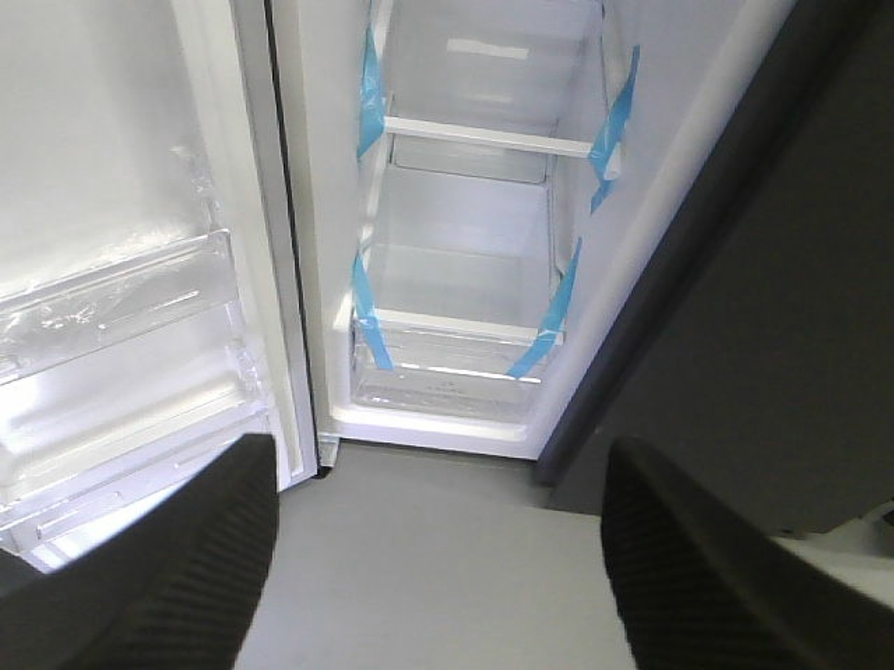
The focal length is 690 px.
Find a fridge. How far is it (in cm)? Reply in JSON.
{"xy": [314, 224], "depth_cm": 71.0}
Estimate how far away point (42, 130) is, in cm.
44.5
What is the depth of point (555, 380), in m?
1.013
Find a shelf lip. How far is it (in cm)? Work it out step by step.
Position in the image: (398, 126)
Edges: (386, 124), (588, 151)
Span in pixels = sqrt((588 - 386)**2 + (151 - 124)**2) = 204 px
Real span ~ 23.4 cm
Distance = focal length * real span / span in pixels = 690 * 23.4 / 204 = 79.1 cm
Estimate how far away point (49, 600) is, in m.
0.068
